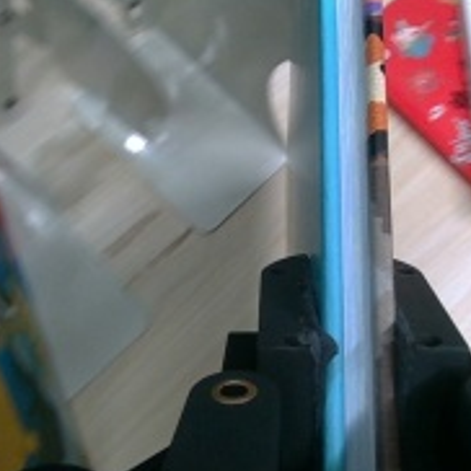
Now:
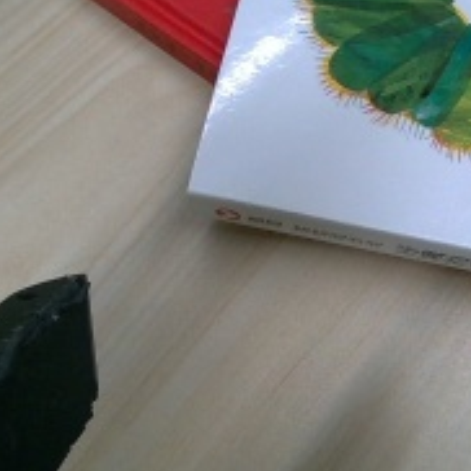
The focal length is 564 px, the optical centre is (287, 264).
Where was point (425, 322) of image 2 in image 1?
[464, 221]
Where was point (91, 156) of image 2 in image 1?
hidden
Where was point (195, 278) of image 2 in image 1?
hidden
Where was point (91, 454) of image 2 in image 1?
hidden
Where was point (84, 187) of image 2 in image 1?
hidden
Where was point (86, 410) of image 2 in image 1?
on the gripper
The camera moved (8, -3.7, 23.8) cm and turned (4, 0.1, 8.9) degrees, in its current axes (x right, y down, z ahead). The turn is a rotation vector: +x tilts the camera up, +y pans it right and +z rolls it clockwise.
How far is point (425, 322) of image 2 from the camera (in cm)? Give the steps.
Same point in image 1: (464, 221)
Lens distortion: small
Corrected for the turn = (464, 221) rotated by (-4, -0.1, -8.9) degrees = (456, 234)
Shift in y = 234 − 322 = -88 px
Pixels from centre = 234 − 264 = -30 px
Depth = (focal length × move down − pixels from centre × move ahead) / shift = (564 × (-3.7) − (-30) × 23.8) / (-88) = (-2086.8 − (-714)) / (-88) = -1372.8 / (-88) = 15.6 cm
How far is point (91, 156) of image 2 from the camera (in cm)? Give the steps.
Same point in image 1: hidden, so can't triangulate
Depth by eye ≈ 16.7 cm
